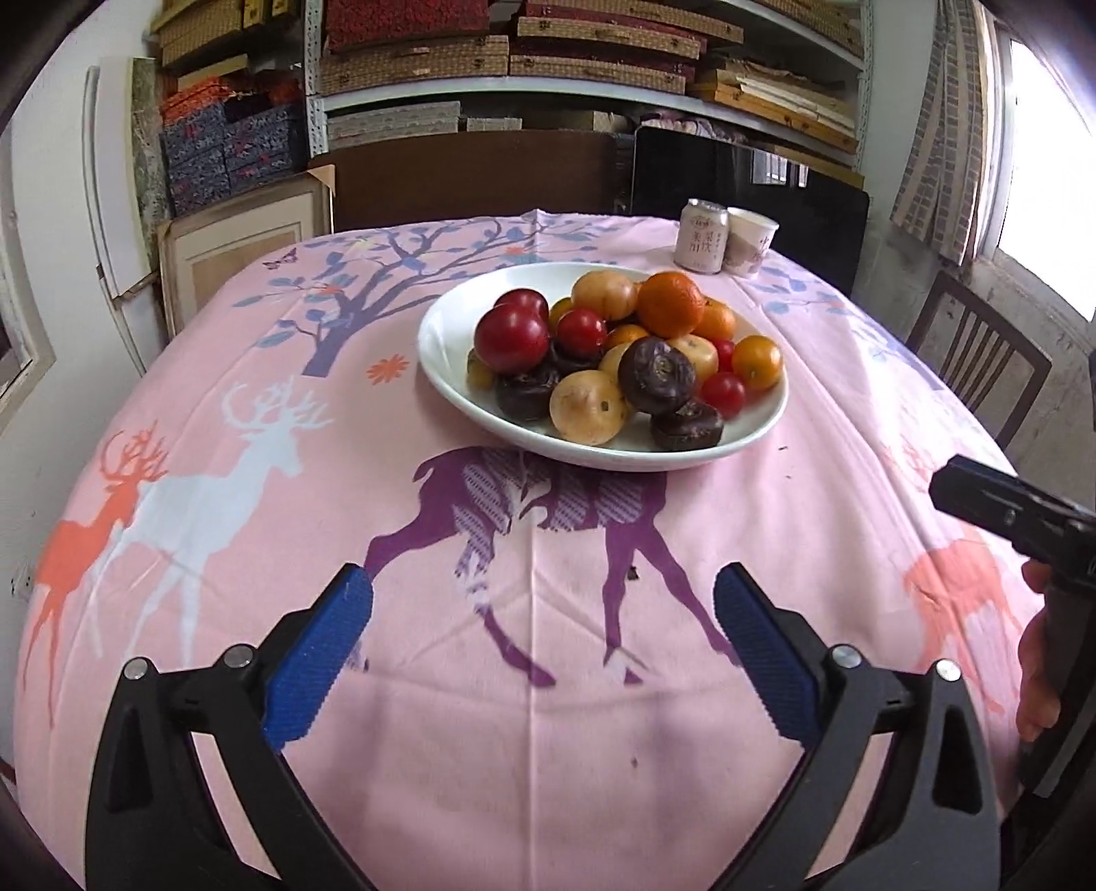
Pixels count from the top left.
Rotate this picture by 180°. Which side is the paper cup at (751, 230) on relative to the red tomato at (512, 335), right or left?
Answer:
Left.
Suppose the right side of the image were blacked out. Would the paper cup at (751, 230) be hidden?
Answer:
Yes.
